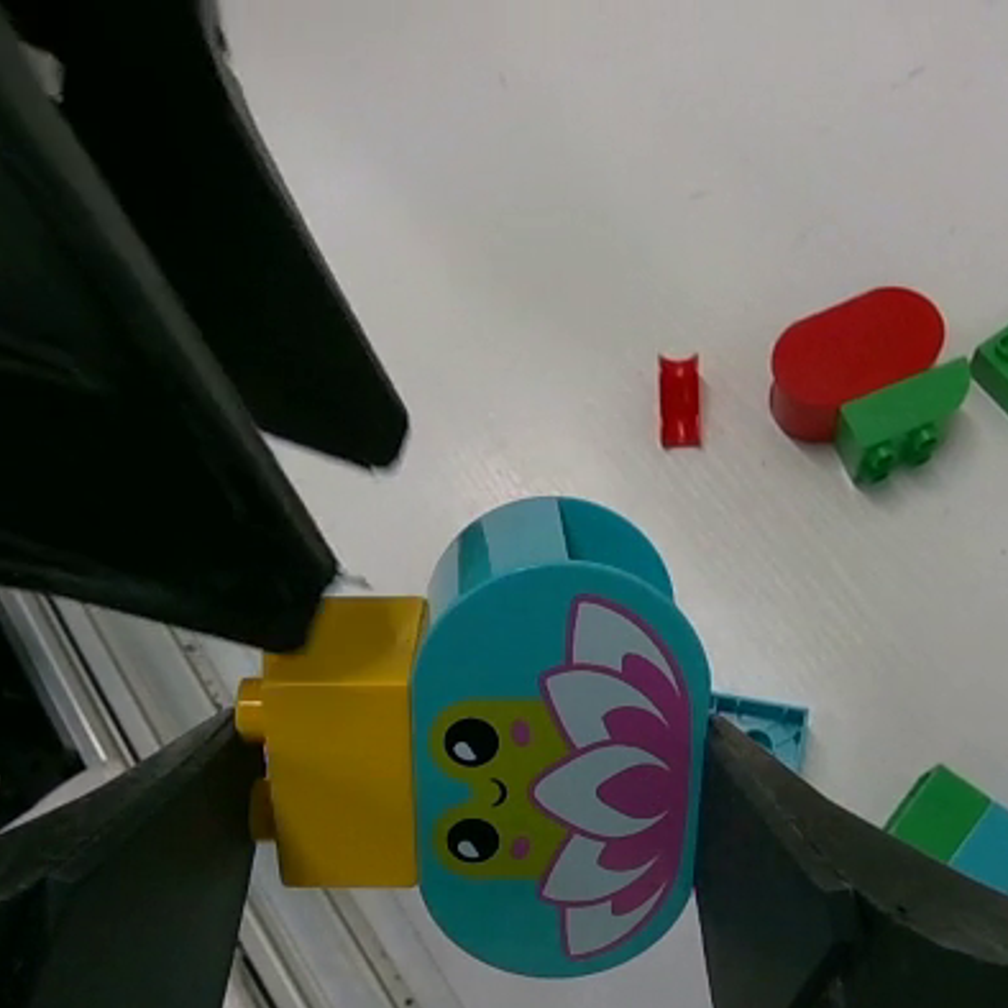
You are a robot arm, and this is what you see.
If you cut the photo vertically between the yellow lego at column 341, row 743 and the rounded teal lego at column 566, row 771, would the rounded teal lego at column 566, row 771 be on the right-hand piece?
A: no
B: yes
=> B
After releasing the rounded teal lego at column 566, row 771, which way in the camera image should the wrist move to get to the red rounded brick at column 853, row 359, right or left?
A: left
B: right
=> B
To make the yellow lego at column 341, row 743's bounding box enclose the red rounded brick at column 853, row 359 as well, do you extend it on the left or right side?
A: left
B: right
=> B
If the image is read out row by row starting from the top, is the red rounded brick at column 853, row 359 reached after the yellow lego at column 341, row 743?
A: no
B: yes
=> A
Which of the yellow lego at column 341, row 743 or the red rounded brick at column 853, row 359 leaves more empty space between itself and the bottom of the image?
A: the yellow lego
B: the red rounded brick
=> B
